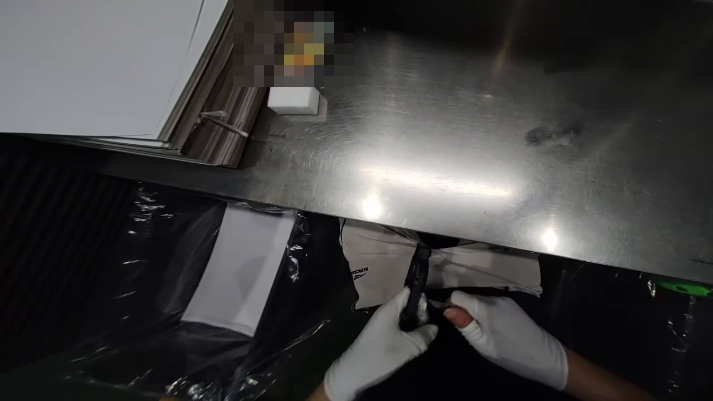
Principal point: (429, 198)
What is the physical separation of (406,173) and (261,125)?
9.78 inches

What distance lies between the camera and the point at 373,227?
403mm

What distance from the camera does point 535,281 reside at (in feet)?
1.27

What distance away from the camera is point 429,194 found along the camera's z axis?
26.1 cm

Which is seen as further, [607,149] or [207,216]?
[207,216]

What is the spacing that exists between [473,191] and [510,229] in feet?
0.28

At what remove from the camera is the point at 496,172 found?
0.866 ft

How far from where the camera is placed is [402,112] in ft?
0.91

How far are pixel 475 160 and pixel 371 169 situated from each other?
0.505 ft

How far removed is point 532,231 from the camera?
0.25 m

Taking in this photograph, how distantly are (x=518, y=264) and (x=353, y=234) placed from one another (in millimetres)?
356

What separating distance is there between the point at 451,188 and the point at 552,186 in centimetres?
14.5

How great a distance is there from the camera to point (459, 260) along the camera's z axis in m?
0.39

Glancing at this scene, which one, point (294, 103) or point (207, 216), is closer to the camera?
point (294, 103)

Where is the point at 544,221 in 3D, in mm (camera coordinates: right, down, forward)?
(162, 42, 255)

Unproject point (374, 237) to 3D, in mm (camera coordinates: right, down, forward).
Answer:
(-120, 109, 395)

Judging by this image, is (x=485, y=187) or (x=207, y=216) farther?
(x=207, y=216)

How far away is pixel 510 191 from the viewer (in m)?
0.26

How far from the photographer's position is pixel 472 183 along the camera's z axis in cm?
26.3

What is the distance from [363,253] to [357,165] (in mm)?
253

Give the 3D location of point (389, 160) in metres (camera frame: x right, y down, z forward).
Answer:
(-0.059, -0.076, 0.269)
